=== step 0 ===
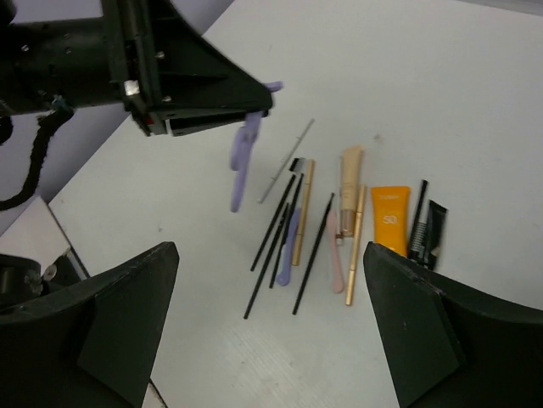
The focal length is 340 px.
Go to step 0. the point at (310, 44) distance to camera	57.8 cm.
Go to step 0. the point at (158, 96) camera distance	21.1 cm.
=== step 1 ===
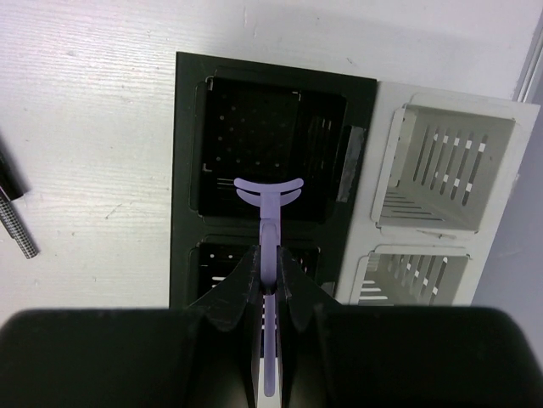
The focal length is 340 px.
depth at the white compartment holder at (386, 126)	18.9 cm.
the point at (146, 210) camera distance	31.5 cm.
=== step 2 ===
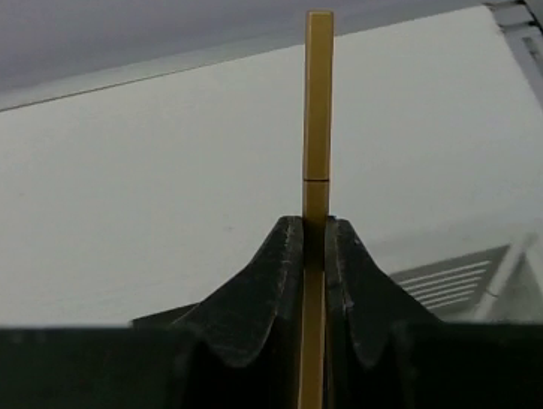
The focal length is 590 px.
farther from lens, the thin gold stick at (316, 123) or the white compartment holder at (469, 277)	The white compartment holder.
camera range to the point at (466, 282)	30.6 cm.
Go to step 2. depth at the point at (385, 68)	50.9 cm.
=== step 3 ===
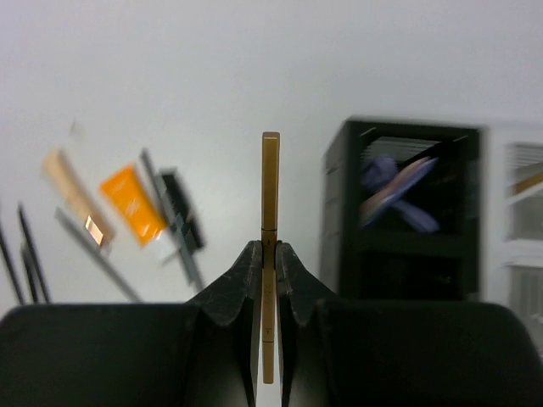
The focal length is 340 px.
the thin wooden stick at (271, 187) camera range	13.3 cm.
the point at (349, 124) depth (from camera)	25.8 cm.
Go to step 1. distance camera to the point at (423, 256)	27.3 cm.
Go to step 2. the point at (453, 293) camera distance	31.4 cm.
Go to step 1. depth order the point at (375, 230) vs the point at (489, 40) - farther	The point at (489, 40).
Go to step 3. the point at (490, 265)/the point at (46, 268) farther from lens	The point at (46, 268).
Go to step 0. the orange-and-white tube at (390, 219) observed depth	38.3 cm.
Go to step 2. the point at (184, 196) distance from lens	47.6 cm.
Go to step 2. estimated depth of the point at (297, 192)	46.6 cm.
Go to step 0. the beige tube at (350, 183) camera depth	42.5 cm.
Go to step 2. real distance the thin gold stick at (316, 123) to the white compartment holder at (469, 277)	19.9 cm.
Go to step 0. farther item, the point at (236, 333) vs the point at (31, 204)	The point at (31, 204).
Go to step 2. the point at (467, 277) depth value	30.3 cm.
